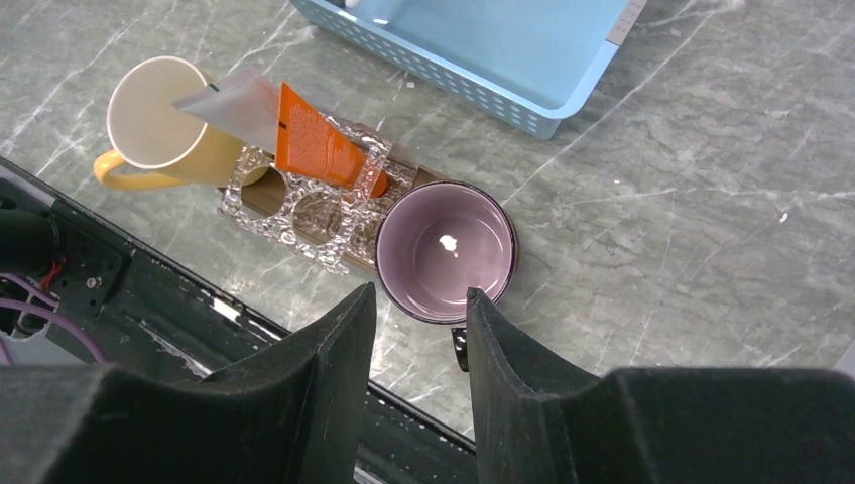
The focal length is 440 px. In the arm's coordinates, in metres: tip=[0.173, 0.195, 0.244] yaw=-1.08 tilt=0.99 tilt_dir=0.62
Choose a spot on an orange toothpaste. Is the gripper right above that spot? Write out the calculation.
Orange toothpaste: pixel (319, 155)
Going straight down, the gripper lands at: (485, 288)
Offset right in the picture ~ -0.082 m
Offset up in the picture ~ 0.079 m
Picture right, in the arm's axes = (cos(yaw), sin(yaw)) = (cos(-1.08), sin(-1.08)) = (0.471, -0.882)
Picture up, in the arm's axes = (-sin(yaw), cos(yaw)) = (0.882, 0.471)
Move = offset right * picture right + offset up * picture up = -0.082 * (0.471, -0.882) + 0.079 * (0.882, 0.471) = (0.031, 0.110) m
New position = tip + move = (0.173, 0.195) + (0.031, 0.110) = (0.204, 0.305) m
Length of the move = sqrt(0.031**2 + 0.110**2) = 0.114 m
Lined up (within 0.02 m)? 0.114 >= 0.02, so no
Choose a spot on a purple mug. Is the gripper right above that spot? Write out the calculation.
Purple mug: pixel (447, 237)
Going straight down, the gripper lands at: (485, 288)
Offset right in the picture ~ -0.028 m
Offset up in the picture ~ 0.041 m
Picture right, in the arm's axes = (cos(yaw), sin(yaw)) = (cos(-1.08), sin(-1.08)) = (0.471, -0.882)
Picture up, in the arm's axes = (-sin(yaw), cos(yaw)) = (0.882, 0.471)
Move = offset right * picture right + offset up * picture up = -0.028 * (0.471, -0.882) + 0.041 * (0.882, 0.471) = (0.023, 0.044) m
New position = tip + move = (0.173, 0.195) + (0.023, 0.044) = (0.196, 0.239) m
Length of the move = sqrt(0.023**2 + 0.044**2) = 0.050 m
Lined up (within 0.02 m)? 0.050 >= 0.02, so no
